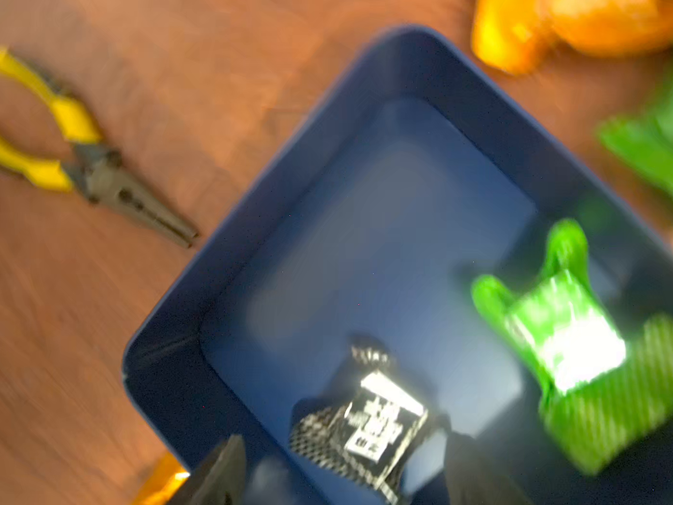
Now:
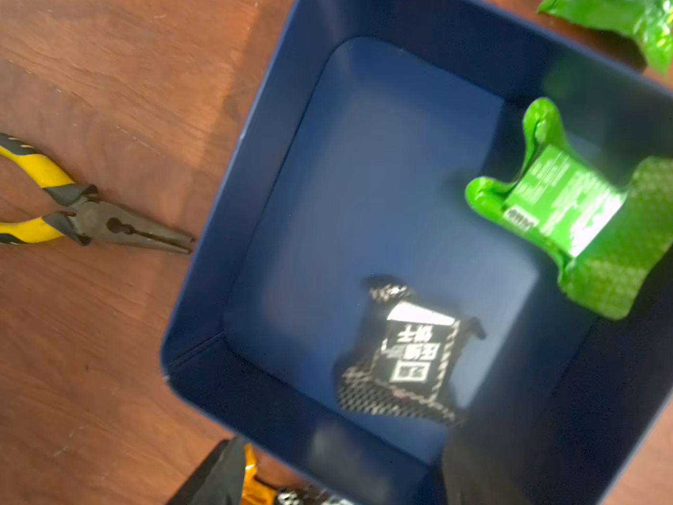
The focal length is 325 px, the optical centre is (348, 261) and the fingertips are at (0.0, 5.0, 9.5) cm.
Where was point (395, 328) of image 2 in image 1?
[364, 395]
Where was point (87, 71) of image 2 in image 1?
[144, 39]
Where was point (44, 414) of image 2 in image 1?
[7, 349]
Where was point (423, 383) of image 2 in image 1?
[376, 462]
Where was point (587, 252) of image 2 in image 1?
[576, 389]
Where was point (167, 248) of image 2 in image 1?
[170, 235]
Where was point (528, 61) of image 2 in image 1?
[566, 183]
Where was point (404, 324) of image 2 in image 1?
[374, 395]
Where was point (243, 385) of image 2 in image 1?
[200, 398]
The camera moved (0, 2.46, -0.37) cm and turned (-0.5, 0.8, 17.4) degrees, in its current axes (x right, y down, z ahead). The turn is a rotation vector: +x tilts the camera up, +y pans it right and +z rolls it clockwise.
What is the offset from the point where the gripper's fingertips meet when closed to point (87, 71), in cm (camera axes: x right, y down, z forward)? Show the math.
Same point in image 1: (144, 39)
Lens distortion: small
With the camera's turn undone = (144, 39) rotated by (0.5, -0.8, -17.4) degrees = (78, 106)
Disparity in y = 106 - 71 = 35 px
Pixels from centre = 106 - 261 = -155 px
Depth = (focal length * move down - pixels from centre * move ahead) / disparity = (325 * 2.46 - (-155) * (-0.37)) / 35 = (799.5 - 57.35) / 35 = 742.15 / 35 = 21.2 cm
Right of the camera: about -17.1 cm
Down from the camera: about -11.7 cm
Offset = (right, down, depth) - fingertips = (-17.1, -11.7, 21.2) - (0.0, 5.0, 9.5) = (-17.1, -16.7, 11.7) cm
Between the fingers? no
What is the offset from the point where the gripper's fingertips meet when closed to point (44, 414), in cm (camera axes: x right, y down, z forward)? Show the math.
Same point in image 1: (7, 349)
Lens distortion: small, but non-square pixels can throw off triangulation
Estimated depth: about 23.3 cm
Right of the camera: about -22.0 cm
Down from the camera: about 10.4 cm
Offset = (right, down, depth) - fingertips = (-22.0, 10.4, 23.3) - (0.0, 5.0, 9.5) = (-22.0, 5.4, 13.8) cm
Between the fingers? no
